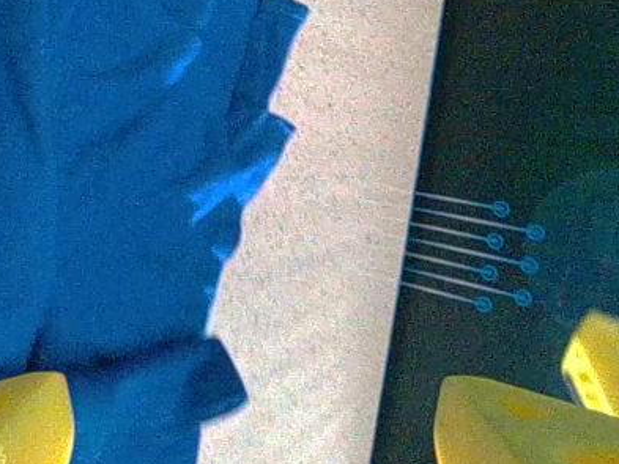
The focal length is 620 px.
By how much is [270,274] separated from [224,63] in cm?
17.2

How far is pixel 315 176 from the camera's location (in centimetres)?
48.5

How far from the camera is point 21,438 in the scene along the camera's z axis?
7.4 centimetres

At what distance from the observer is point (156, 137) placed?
30.2cm

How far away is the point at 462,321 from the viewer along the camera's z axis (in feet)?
2.41

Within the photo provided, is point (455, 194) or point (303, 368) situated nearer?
point (303, 368)

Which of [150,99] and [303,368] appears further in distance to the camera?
[303,368]

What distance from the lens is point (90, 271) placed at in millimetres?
277

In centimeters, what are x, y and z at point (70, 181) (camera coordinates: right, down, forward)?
(-10.5, -2.2, 25.9)

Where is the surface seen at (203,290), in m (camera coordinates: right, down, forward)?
(-0.062, 0.034, 0.358)

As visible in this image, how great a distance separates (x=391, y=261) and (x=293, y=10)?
378 mm

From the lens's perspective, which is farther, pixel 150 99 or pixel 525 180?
pixel 525 180

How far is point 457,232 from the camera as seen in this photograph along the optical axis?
72.1 centimetres

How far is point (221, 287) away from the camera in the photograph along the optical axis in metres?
0.40

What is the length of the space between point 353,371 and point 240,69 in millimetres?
395

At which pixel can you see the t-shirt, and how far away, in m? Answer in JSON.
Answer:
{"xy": [38, 118], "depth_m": 0.226}

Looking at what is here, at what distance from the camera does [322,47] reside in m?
0.45
